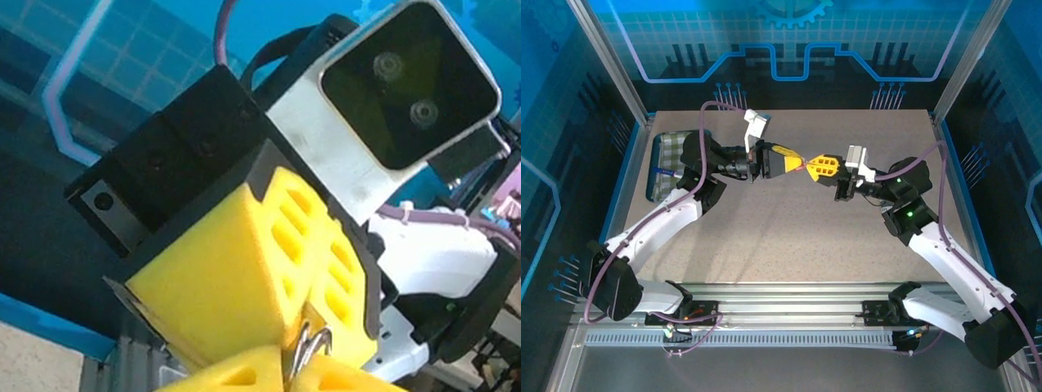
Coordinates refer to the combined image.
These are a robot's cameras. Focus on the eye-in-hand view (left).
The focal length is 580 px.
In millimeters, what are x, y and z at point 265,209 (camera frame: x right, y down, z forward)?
(1, 3, 127)

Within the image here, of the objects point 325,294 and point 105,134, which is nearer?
point 325,294

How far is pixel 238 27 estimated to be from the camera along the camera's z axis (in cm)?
65.2

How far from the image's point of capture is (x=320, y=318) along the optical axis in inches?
4.63

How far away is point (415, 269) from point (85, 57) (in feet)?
1.420

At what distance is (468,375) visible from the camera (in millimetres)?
1328

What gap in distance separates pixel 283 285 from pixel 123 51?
580 millimetres

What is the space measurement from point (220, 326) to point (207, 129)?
7.7 cm

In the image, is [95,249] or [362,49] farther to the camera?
[95,249]

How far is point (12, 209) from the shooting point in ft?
2.297

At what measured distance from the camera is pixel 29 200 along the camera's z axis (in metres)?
0.699

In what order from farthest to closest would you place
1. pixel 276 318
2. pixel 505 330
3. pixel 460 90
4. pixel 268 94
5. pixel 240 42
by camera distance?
1. pixel 505 330
2. pixel 240 42
3. pixel 268 94
4. pixel 460 90
5. pixel 276 318

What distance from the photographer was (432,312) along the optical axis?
0.503 metres

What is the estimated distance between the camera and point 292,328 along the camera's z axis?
10.9 cm

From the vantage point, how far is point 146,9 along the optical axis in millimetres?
628

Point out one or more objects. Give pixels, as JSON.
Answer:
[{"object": "keyring", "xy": [304, 346]}]

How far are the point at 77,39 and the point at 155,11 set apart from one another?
9.0 cm

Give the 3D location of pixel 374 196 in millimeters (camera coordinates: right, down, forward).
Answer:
(38, 0, 191)
